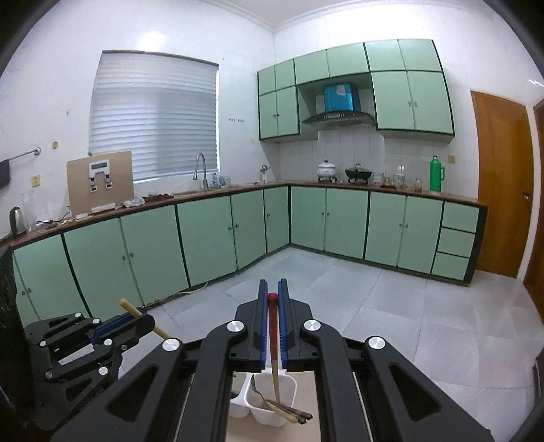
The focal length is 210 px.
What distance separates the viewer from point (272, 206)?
2.232m

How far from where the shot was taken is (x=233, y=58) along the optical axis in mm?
1996

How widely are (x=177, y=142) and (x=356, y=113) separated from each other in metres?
1.818

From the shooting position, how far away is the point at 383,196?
1708 millimetres

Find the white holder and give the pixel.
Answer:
[268, 417]

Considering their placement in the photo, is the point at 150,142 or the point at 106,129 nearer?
the point at 106,129

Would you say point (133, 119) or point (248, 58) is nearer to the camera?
point (133, 119)

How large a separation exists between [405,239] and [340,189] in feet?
2.698

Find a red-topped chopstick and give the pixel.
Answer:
(272, 326)

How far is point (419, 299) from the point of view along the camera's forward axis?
1306 millimetres

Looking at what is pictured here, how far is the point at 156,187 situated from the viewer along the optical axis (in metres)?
1.725

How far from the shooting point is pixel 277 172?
303.5 cm

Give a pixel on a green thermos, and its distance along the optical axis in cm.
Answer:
(437, 173), 135.9 cm

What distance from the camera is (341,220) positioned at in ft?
6.797

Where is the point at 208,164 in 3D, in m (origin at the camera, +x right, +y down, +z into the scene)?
(-0.703, -0.744, 2.142)

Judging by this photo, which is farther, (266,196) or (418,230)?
(266,196)

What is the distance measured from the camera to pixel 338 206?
2060mm

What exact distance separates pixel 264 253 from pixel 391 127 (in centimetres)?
183.9

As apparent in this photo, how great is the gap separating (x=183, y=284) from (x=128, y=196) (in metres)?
0.816

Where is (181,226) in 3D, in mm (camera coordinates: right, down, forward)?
(-681, -40, 1452)
